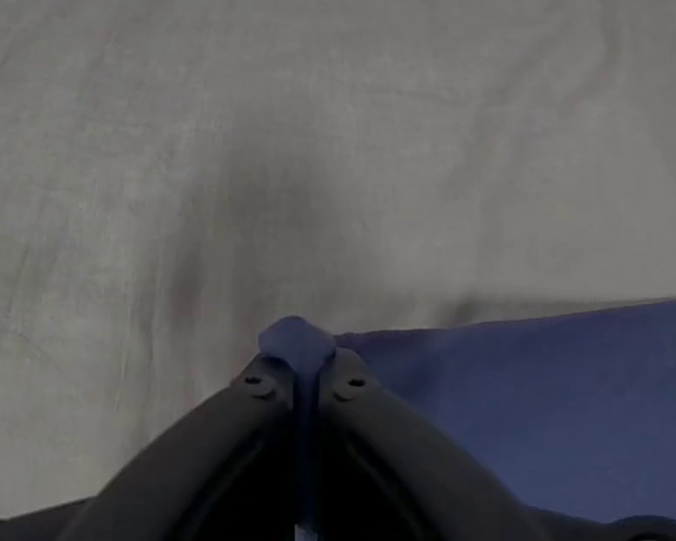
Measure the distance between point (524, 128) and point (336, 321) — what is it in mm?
160

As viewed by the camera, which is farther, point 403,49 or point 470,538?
point 403,49

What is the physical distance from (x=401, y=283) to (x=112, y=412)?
0.431ft

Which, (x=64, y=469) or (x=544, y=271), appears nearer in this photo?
(x=64, y=469)

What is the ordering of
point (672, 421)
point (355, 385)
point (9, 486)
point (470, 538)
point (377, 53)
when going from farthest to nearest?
point (377, 53) > point (672, 421) > point (9, 486) > point (355, 385) > point (470, 538)

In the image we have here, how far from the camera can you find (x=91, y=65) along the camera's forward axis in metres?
0.242

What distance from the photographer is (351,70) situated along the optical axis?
266 mm

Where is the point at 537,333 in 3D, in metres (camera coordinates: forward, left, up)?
(0.211, -0.088, -0.032)

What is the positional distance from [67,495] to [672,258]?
313mm

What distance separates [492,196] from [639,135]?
133mm

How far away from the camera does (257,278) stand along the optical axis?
0.683 feet

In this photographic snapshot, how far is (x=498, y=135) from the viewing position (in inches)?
10.21

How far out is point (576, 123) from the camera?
0.273 meters

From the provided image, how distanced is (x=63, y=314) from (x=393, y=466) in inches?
6.52

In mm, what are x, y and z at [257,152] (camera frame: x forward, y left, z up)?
(233, 40, 57)

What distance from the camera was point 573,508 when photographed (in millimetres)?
184

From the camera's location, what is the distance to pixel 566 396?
0.202m

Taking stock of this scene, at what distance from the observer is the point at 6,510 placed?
0.154 metres

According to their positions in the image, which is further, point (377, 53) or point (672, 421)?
point (377, 53)

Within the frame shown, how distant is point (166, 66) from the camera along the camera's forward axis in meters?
0.249

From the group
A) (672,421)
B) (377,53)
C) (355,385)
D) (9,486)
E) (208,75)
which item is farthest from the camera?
(377,53)

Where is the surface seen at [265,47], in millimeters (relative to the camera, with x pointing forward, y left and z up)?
(264, 43, 130)

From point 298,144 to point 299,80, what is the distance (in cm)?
4.7
